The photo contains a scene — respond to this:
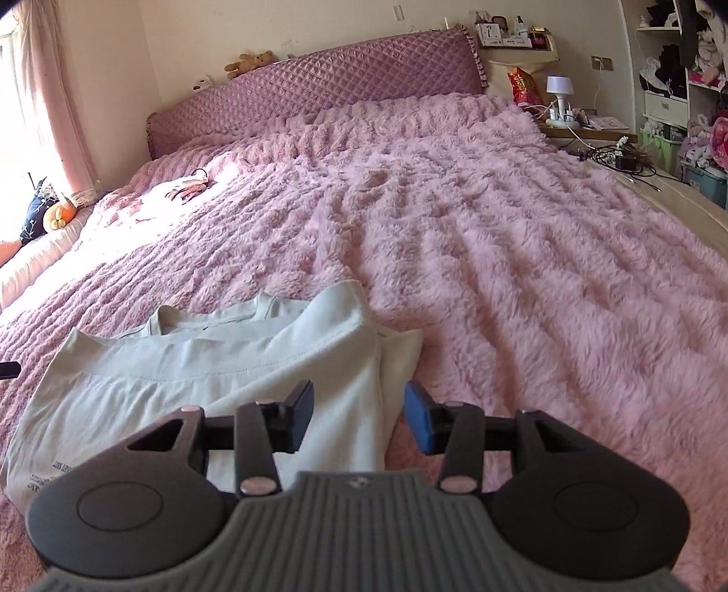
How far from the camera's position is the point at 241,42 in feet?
4.945

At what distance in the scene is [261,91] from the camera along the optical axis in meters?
1.505

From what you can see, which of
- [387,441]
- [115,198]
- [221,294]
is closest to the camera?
[387,441]

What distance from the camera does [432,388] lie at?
9.37 inches

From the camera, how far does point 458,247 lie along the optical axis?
15.41 inches

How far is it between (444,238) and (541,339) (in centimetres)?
20.7

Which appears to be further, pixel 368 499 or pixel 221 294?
pixel 221 294

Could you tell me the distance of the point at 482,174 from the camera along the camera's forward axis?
59.7 cm

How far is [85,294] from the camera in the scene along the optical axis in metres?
0.593

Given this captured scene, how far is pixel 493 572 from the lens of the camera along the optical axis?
35 mm

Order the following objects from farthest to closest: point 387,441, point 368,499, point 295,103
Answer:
point 295,103 → point 387,441 → point 368,499

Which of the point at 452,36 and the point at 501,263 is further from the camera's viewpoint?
the point at 452,36

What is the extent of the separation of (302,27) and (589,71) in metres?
1.686

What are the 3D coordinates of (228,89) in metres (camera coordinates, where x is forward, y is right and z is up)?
(1.524, -0.723, 1.214)

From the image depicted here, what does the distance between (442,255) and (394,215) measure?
169 millimetres

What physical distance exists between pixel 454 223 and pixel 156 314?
42.2 centimetres

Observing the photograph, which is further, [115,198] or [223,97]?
[223,97]

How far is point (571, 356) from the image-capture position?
21.9cm

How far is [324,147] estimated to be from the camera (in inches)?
48.13

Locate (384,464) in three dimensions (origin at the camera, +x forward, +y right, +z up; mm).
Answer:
(196, 16, -96)

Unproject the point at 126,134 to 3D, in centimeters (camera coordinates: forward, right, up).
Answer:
(147.6, -135.8, 102.3)

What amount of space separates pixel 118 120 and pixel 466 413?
2216 mm

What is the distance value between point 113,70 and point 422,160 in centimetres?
194.1
